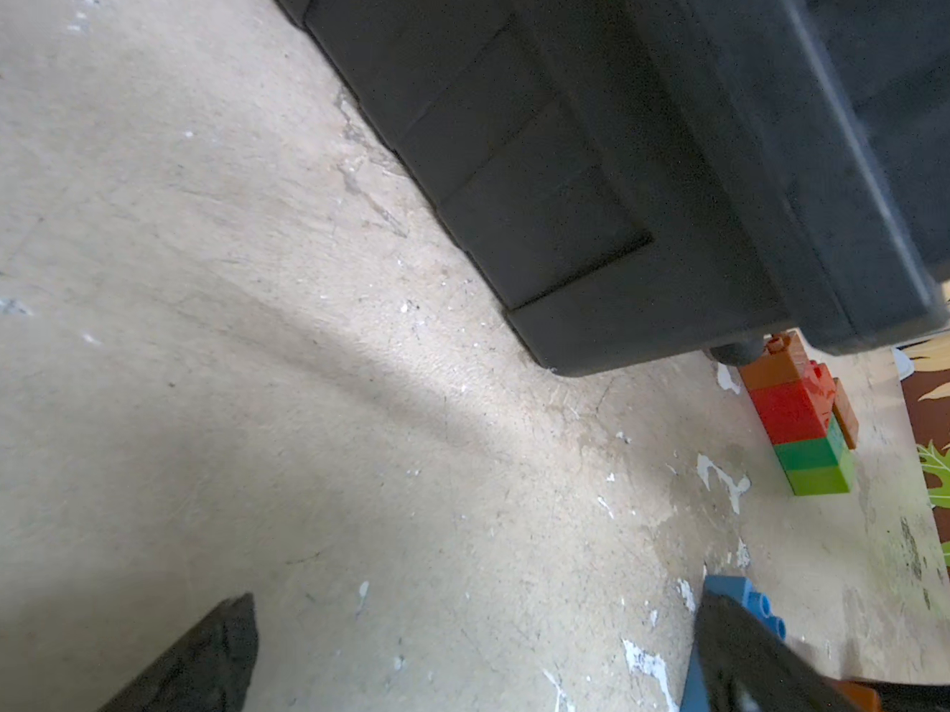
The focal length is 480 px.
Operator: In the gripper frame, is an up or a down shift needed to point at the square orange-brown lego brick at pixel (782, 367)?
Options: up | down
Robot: down
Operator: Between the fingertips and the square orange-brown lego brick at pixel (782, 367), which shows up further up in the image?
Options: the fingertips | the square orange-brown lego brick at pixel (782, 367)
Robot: the square orange-brown lego brick at pixel (782, 367)
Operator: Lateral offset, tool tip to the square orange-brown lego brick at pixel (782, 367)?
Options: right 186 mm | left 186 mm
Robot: right 186 mm
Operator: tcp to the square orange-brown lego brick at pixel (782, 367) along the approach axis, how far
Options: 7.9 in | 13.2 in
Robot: 7.9 in
